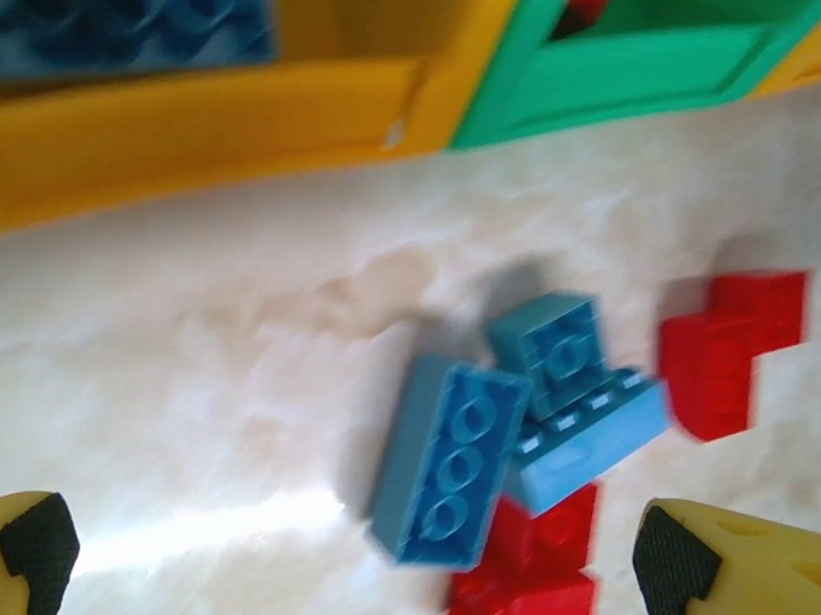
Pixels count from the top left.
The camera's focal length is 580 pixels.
fingertips to the red lego near (773, 296) along approach axis = 14.6 centimetres.
required lateral move for the red lego near (773, 296) = Right.
